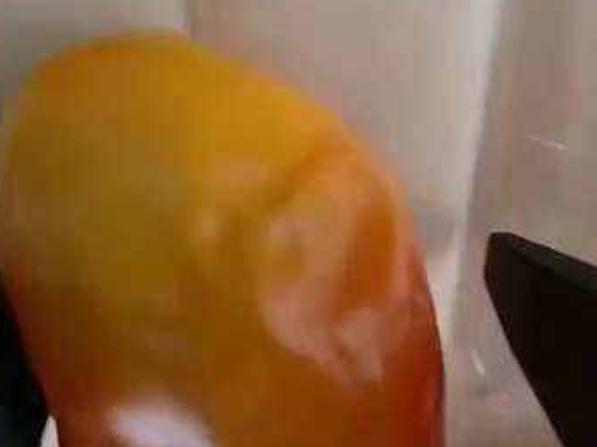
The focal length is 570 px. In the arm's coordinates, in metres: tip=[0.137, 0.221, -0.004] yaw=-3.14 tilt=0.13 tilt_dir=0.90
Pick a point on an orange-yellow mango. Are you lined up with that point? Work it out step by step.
Orange-yellow mango: pixel (214, 265)
Spot straight below the gripper: (295, 255)
Offset right in the picture ≈ -0.011 m
Offset up in the picture ≈ 0.021 m
Picture right, in the arm's axes = (cos(yaw), sin(yaw)) = (cos(-3.14), sin(-3.14)) = (-1.000, -0.002)
Picture up, in the arm's axes = (-sin(yaw), cos(yaw)) = (0.002, -1.000)
Move = offset right × picture right + offset up × picture up = -0.011 × (-1.000, -0.002) + 0.021 × (0.002, -1.000) = (0.011, -0.021) m
Goal = tip + move = (0.137, 0.221) + (0.011, -0.021) = (0.148, 0.200) m
Length of the move = √(0.011² + (-0.021)²) = 0.024 m
Lined up (within 0.02 m)? 0.024 ≥ 0.02, so no
